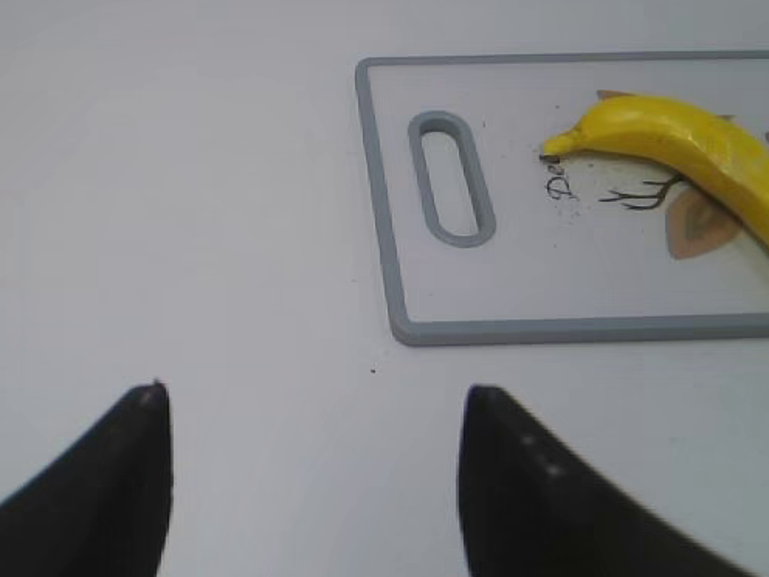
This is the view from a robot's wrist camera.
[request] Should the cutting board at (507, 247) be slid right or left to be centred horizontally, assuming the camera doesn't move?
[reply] left
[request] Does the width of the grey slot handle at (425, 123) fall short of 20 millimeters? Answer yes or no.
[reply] No.
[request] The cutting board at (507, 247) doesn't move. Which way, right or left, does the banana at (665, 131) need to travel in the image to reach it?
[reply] left
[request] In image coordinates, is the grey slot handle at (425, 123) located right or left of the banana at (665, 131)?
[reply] left
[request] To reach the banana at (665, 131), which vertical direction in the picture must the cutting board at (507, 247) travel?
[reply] up
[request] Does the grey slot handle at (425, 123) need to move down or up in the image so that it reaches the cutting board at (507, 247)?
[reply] down
